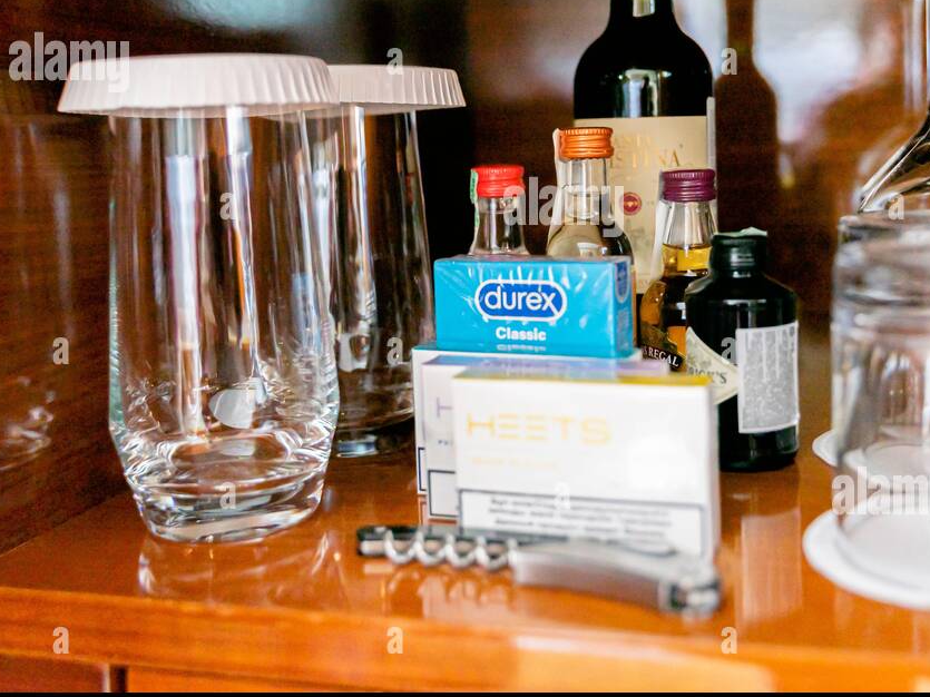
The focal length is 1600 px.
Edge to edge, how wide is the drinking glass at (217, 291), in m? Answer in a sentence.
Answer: Edge to edge, the drinking glass at (217, 291) spans 0.064 m.
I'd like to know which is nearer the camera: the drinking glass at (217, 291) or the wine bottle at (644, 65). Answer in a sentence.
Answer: Of the drinking glass at (217, 291) and the wine bottle at (644, 65), nearest the camera position is the drinking glass.
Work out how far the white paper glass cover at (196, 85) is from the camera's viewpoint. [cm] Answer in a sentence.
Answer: In camera coordinates, the white paper glass cover at (196, 85) has a depth of 46.3 cm.
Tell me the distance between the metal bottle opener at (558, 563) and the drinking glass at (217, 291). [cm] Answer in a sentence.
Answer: The direct distance between the metal bottle opener at (558, 563) and the drinking glass at (217, 291) works out to 13.7 cm.
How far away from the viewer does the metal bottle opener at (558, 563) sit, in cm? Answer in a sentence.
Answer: The distance between the lens and the metal bottle opener at (558, 563) is 44.8 cm.
